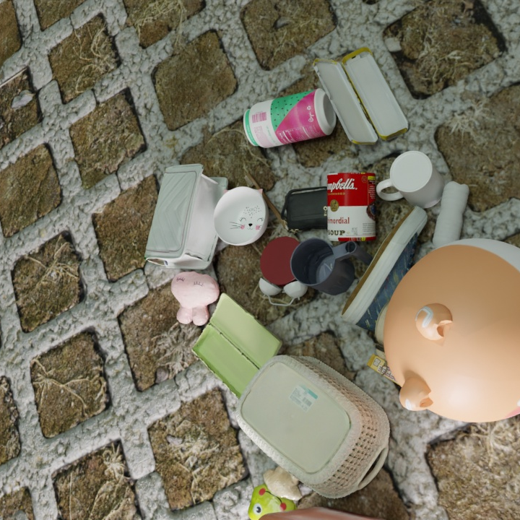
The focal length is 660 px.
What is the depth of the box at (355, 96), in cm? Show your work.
Opposite edges: (346, 54), (389, 139)
Physical size ~ 17.9 cm
Size in pixels = sqrt((389 - 346)**2 + (139 - 54)**2) = 95 px
Depth = focal length * physical size / size in pixels = 660 * 17.9 / 95 = 124.4 cm
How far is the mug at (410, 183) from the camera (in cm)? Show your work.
Opposite edges: (376, 185), (444, 185)
Physical size ~ 11.7 cm
Size in pixels = 444 - 376 = 68 px
Depth = focal length * physical size / size in pixels = 660 * 11.7 / 68 = 113.6 cm
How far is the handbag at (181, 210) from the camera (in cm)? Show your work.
Opposite edges: (199, 163), (175, 268)
Physical size ~ 21.5 cm
Size in pixels = sqrt((199 - 175)**2 + (268 - 163)**2) = 108 px
Depth = focal length * physical size / size in pixels = 660 * 21.5 / 108 = 131.4 cm
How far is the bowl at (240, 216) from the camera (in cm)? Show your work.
Opposite edges: (240, 186), (240, 246)
Physical size ~ 11.6 cm
Size in pixels = 246 - 186 = 60 px
Depth = focal length * physical size / size in pixels = 660 * 11.6 / 60 = 127.6 cm
